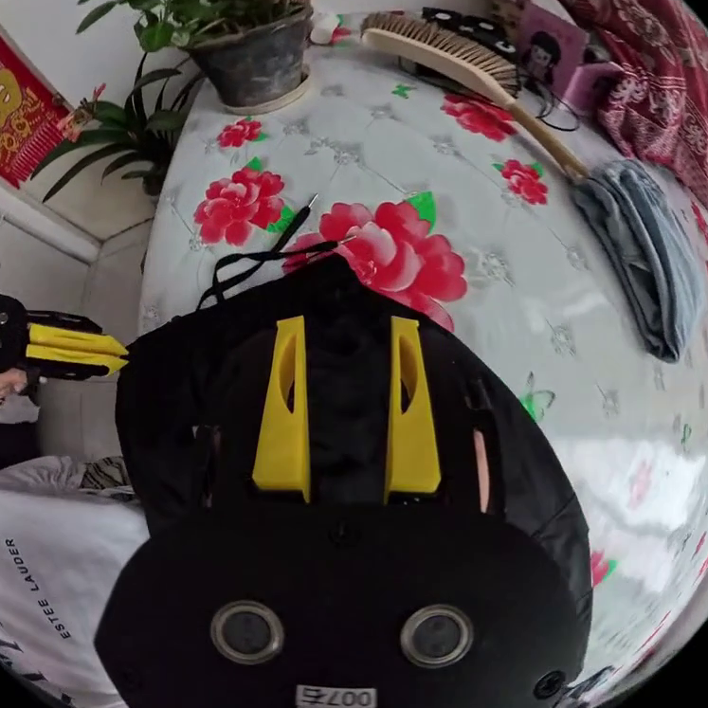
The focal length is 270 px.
What distance is point (416, 299) from the camera at?
27.3 cm.
Camera distance of point (386, 270)?
28.0 cm.
What's the as-the-crow-flies distance from point (504, 285) to point (253, 537)?
31.8 cm.
Tell me which of point (253, 537) and point (570, 386) sits nearer to the lens.
Point (253, 537).
How long would a straight line from point (386, 270) to point (520, 178) be?
25.9 cm.
Estimate the distance from the camera to point (511, 352).
26.3 cm.
Taking depth into account, what's the distance between point (511, 352) and point (416, 299)?
12.0 cm.
Compute the depth of point (504, 285) in camera coordinates.
27.2 cm.
